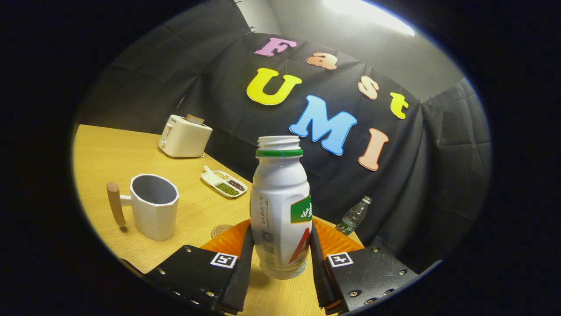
Estimate the real-world distance between the point at <365, 113> and the open bottle located at <280, 206>. Reply in plain English.
Answer:
They're about 87.6 centimeters apart.
Estimate the camera's range to the point at <231, 60>. Reply in plain English.
Answer:
The camera is 68.0 centimeters from the point at <231, 60>.
I need the actual distance from the point at <291, 224> to the point at <324, 188>, not the on-screen one. Reply in plain English.
Answer:
Around 70.5 centimeters, point to point.
Report the point-to-point distance between the point at <294, 261> and the point at <247, 97>. Reply in plain English.
Answer:
Somewhere around 85.6 centimeters.
Estimate the distance between the camera and the point at <247, 97>. Reply in plain English.
Answer:
About 73.0 centimeters.
How long would a straight line from the point at <231, 60> to the point at <232, 66> be? Reply in plain English.
Answer:
6.9 centimeters
Which is at less depth: the point at <232, 66> or the point at <291, 224>? Reply in plain English.
Answer:
It looks like the point at <291, 224> is nearer.
What distance separates the open bottle located at <280, 206> from the camera? Reply in plain English.
Answer:
Close to 9.4 centimeters.
